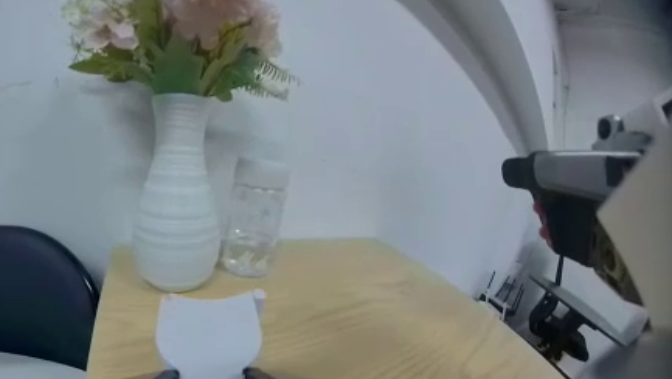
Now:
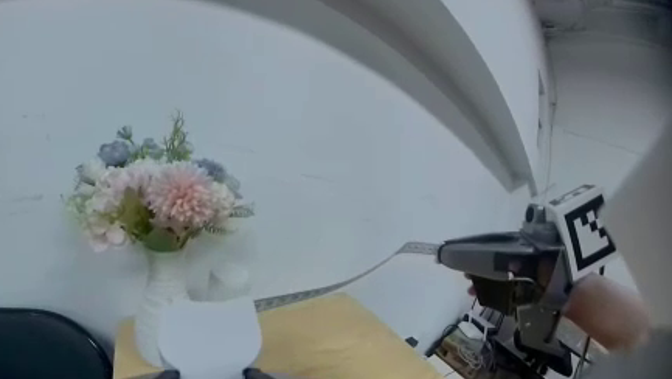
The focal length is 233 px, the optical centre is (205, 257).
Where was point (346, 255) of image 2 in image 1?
[380, 193]
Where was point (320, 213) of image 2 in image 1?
[353, 134]
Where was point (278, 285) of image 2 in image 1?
[308, 216]
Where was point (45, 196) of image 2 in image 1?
[36, 81]
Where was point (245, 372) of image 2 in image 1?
on the gripper
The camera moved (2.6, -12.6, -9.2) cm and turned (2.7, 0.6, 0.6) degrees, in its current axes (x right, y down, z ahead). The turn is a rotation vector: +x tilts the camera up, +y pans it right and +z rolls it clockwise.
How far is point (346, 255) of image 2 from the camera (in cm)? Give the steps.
Match in image 1: (380, 193)
Lens distortion: too large to triangulate
Depth by eye ≈ 56.1 cm
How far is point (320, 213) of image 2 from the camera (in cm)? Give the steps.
Match in image 1: (353, 134)
Lens distortion: too large to triangulate
Depth by eye ≈ 48.8 cm
